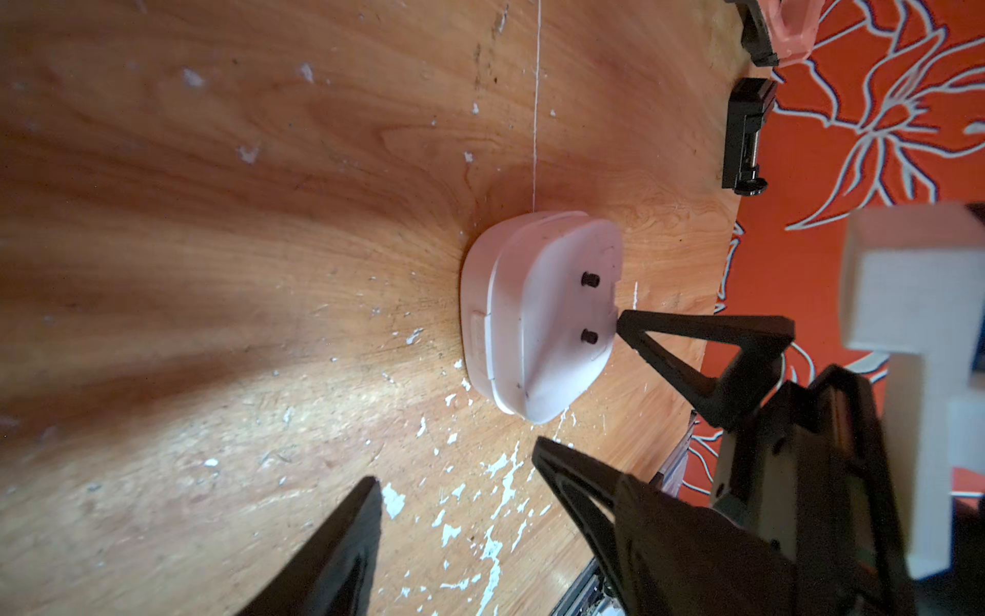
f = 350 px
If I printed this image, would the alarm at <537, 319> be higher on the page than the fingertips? yes
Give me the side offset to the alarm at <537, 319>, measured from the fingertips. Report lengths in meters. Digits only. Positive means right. 0.017
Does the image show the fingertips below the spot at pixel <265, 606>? no
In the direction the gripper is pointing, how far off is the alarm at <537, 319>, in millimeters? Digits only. 70
